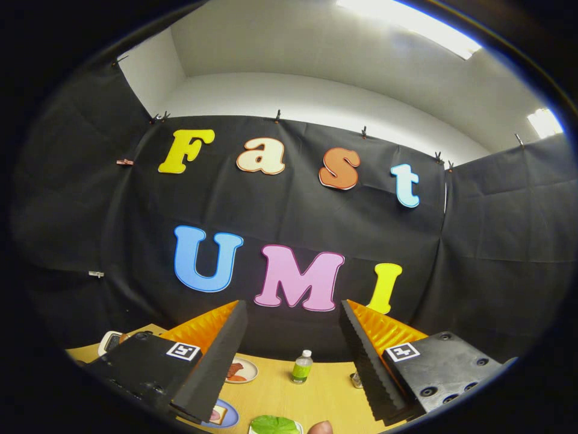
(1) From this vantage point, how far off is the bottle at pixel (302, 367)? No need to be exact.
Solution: Around 18 in
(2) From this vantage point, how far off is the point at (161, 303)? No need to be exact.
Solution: Around 29 in
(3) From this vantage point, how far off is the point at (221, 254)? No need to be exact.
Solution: Around 31 in
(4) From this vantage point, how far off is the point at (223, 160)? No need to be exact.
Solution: Around 36 in
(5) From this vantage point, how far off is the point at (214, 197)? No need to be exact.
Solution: Around 34 in
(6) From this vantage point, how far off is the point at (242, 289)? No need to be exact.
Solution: Around 30 in
